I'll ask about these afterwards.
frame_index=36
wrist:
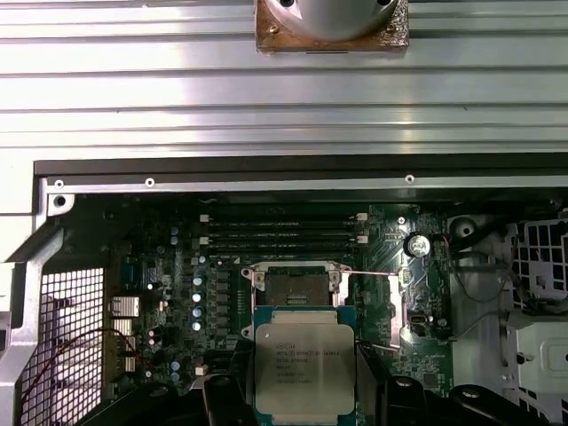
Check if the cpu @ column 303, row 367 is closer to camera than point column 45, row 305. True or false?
True
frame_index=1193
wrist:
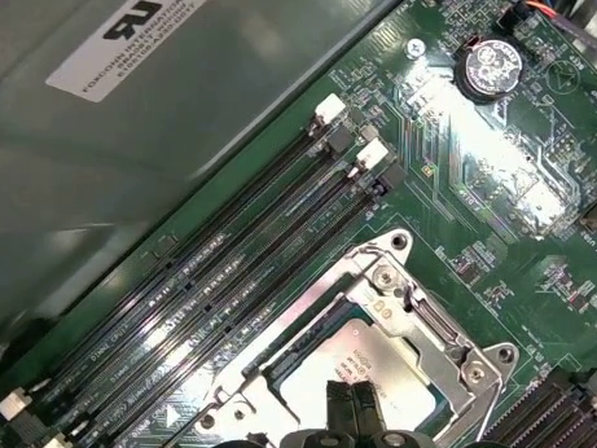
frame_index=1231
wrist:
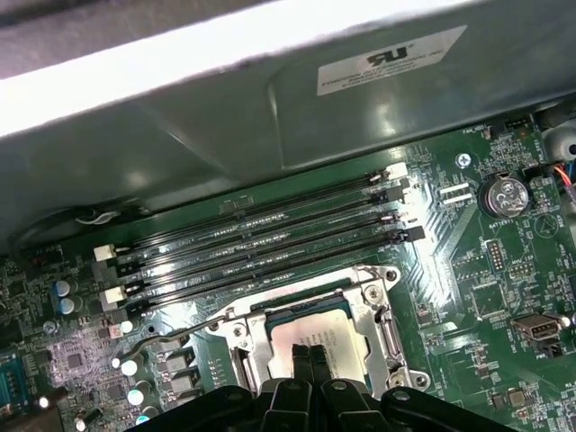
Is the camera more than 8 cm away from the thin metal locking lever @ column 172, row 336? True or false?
True
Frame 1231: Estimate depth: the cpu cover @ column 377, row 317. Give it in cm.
17.5 cm
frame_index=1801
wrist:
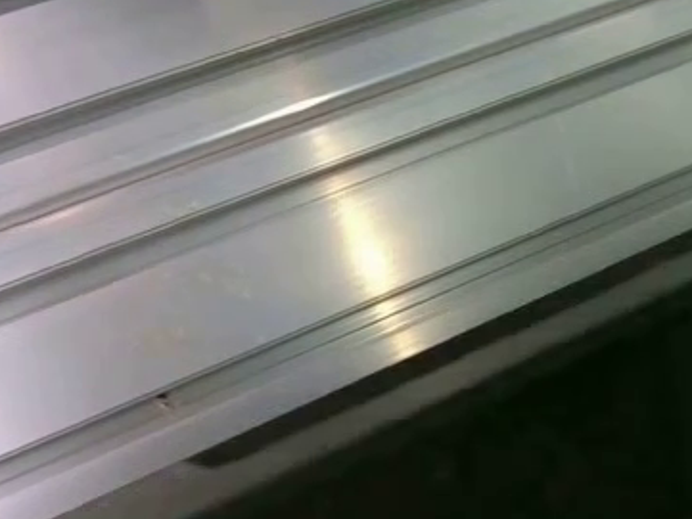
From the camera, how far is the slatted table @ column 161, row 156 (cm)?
20.8 cm
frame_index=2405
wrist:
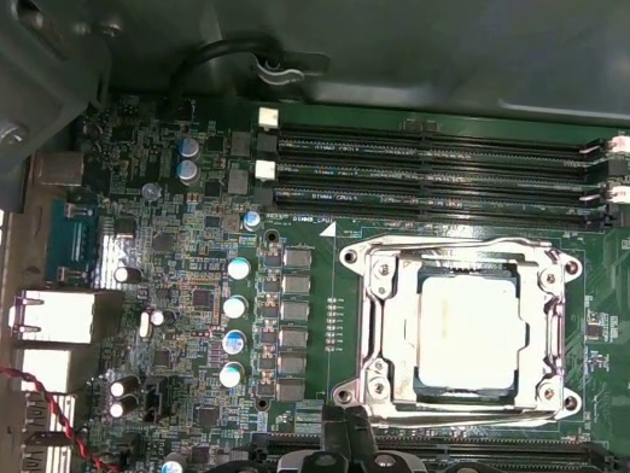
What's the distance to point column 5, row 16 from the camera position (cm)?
10.2 cm
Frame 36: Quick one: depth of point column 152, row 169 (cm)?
18.7 cm
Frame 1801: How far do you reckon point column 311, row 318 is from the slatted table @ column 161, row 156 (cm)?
6.0 cm
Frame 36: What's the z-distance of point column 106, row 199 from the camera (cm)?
24.4 cm
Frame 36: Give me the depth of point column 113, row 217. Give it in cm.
25.9 cm
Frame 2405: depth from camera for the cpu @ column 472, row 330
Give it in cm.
18.7 cm
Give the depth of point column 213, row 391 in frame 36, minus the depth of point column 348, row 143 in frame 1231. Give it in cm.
-5.9 cm
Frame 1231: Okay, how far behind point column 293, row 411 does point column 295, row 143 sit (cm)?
3.6 cm
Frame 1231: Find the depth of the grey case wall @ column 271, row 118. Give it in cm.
9.3 cm
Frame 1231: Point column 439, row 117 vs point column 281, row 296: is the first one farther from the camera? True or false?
False
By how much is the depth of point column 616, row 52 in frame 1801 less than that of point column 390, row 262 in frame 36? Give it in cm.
7.8 cm
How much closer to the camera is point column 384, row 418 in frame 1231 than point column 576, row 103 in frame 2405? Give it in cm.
9.7 cm
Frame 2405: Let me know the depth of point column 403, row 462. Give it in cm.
10.9 cm
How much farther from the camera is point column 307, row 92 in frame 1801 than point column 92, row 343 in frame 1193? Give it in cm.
3.5 cm
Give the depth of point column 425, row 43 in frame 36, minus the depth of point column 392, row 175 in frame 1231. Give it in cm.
19.9 cm
